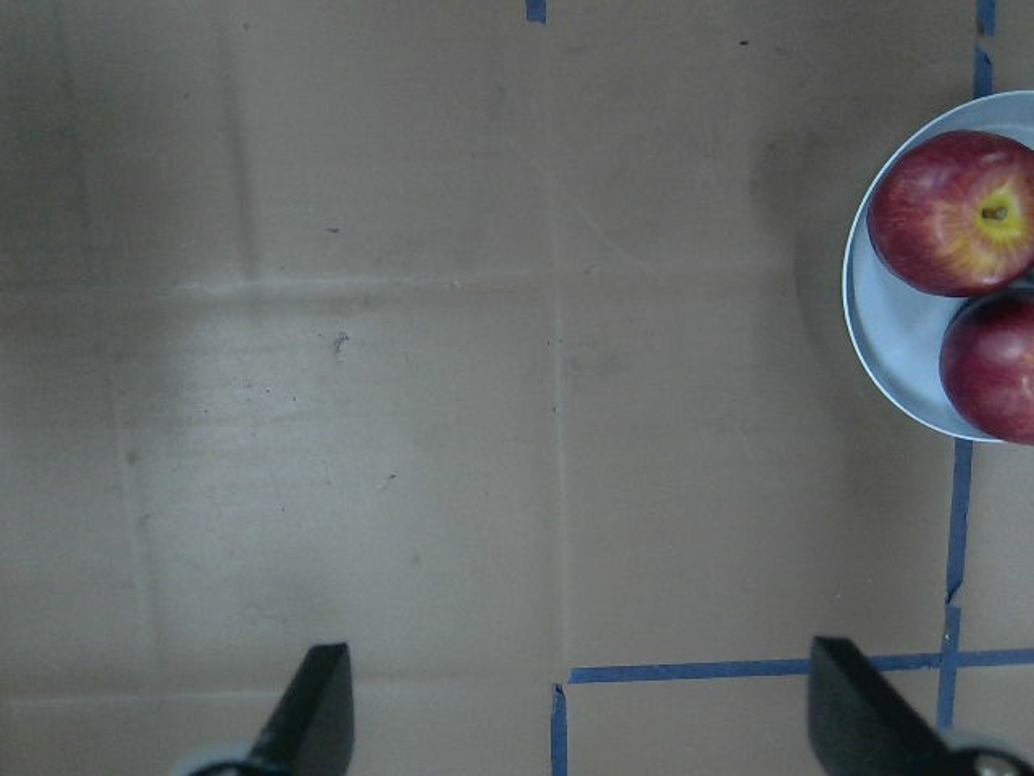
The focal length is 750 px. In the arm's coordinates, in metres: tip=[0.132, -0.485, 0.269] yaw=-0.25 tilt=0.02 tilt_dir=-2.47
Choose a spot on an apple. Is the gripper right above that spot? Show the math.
Apple: at (954, 206)
Where the gripper would land: (548, 440)
Error right in the image ~ 0.184 m
Error up in the image ~ 0.118 m
Image right, in the arm's axes = (cos(yaw), sin(yaw)) = (cos(-0.25), sin(-0.25)) = (0.969, -0.247)
Image up, in the arm's axes = (-sin(yaw), cos(yaw)) = (0.247, 0.969)
Move = error right * image right + error up * image up = 0.184 * (0.969, -0.247) + 0.118 * (0.247, 0.969) = (0.207, 0.069) m
Goal = tip + move = (0.132, -0.485) + (0.207, 0.069) = (0.339, -0.416) m
Distance to move = sqrt(0.207**2 + 0.069**2) = 0.218 m
Lined up (within 0.02 m)? 0.218 >= 0.02, so no
